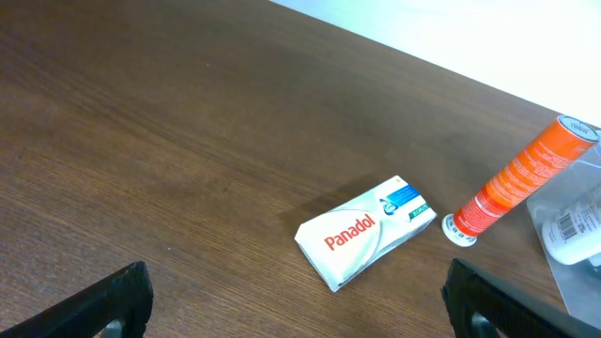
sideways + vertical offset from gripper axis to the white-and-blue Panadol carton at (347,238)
right by 3.6 centimeters, down by 7.6 centimeters
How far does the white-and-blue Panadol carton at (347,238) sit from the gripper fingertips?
14.2 centimeters
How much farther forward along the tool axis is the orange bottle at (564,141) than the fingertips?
11.7 centimeters
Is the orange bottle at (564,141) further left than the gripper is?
no
